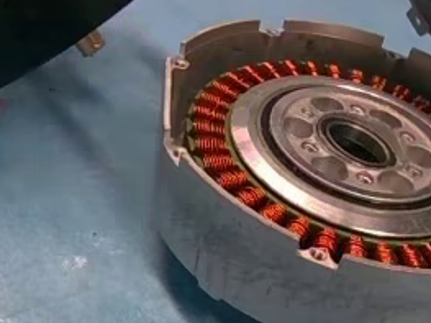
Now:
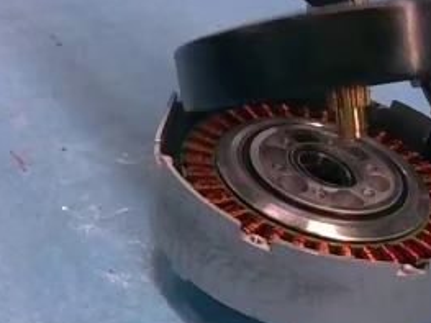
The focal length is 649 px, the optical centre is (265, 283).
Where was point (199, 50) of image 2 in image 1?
moved
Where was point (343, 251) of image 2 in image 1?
moved
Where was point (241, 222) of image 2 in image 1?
moved
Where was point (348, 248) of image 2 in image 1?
moved
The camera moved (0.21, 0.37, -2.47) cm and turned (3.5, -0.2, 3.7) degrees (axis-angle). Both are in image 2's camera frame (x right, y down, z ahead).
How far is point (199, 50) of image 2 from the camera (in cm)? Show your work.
Match in image 1: it moved, so can't triangulate
Depth ≈ 14.3 cm
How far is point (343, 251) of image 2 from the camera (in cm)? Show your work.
Match in image 1: it moved, so can't triangulate
Depth ≈ 15.8 cm
